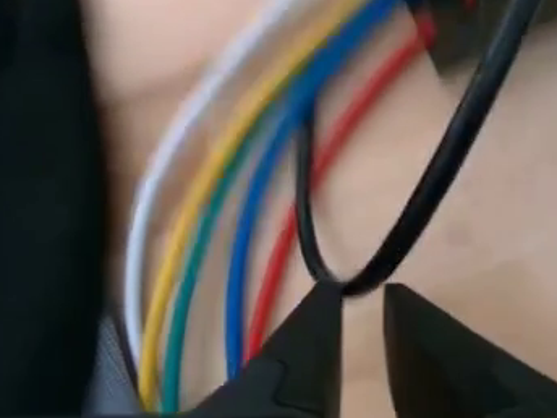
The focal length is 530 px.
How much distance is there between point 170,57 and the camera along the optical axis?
0.179 meters

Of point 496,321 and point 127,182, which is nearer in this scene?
point 496,321

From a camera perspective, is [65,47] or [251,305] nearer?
[251,305]

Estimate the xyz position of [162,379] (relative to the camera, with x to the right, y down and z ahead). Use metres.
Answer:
(-0.034, 0.050, 0.157)

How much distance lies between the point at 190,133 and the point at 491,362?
127mm

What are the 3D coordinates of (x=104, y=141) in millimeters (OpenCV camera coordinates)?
(-58, -23, 182)

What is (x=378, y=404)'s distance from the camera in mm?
142

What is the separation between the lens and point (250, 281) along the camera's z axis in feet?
0.520

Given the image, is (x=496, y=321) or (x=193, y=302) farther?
(x=193, y=302)

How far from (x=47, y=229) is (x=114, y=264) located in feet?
0.074

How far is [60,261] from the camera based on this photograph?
16.1 cm

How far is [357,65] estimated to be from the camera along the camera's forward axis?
15.7cm

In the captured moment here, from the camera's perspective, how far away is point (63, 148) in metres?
0.169

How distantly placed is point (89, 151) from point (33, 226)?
2.9 centimetres

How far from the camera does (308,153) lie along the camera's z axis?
6.12 inches

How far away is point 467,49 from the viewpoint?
5.56 inches

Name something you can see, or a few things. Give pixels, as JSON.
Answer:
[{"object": "thin black ziptie", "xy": [444, 162]}]
